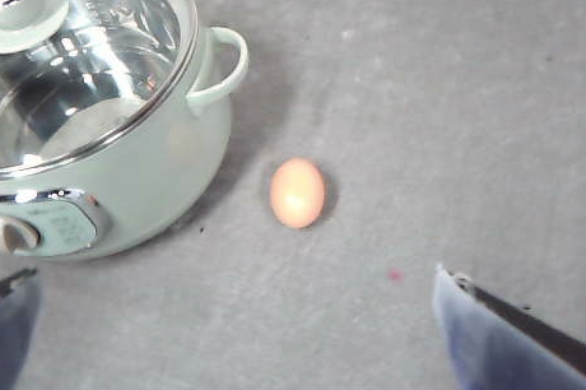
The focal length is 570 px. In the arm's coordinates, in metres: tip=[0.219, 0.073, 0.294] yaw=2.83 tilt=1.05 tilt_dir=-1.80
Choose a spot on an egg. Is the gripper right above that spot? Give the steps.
Egg: pixel (298, 193)
Where the gripper would land: below the picture
Error right in the picture ≈ 0.004 m
Error up in the picture ≈ 0.196 m
Picture right, in the arm's axes = (cos(yaw), sin(yaw)) = (cos(2.83), sin(2.83)) = (-0.952, 0.307)
Picture up, in the arm's axes = (-sin(yaw), cos(yaw)) = (-0.307, -0.952)
Move = error right × picture right + error up × picture up = 0.004 × (-0.952, 0.307) + 0.196 × (-0.307, -0.952) = (-0.064, -0.185) m
New position = tip + move = (0.219, 0.073) + (-0.064, -0.185) = (0.155, -0.112) m
Distance to move = √((-0.064)² + (-0.185)²) = 0.196 m
Lined up (within 0.02 m)? 0.196 ≥ 0.02, so no
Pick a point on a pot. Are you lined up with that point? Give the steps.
Pot: pixel (63, 98)
Where the gripper would land: below the picture
Error right in the picture ≈ -0.202 m
Error up in the picture ≈ 0.312 m
Picture right, in the arm's axes = (cos(yaw), sin(yaw)) = (cos(2.83), sin(2.83)) = (-0.952, 0.307)
Picture up, in the arm's axes = (-sin(yaw), cos(yaw)) = (-0.307, -0.952)
Move = error right × picture right + error up × picture up = -0.202 × (-0.952, 0.307) + 0.312 × (-0.307, -0.952) = (0.097, -0.359) m
New position = tip + move = (0.219, 0.073) + (0.097, -0.359) = (0.316, -0.286) m
Distance to move = √(0.097² + (-0.359)²) = 0.372 m
Lined up (within 0.02 m)? 0.372 ≥ 0.02, so no
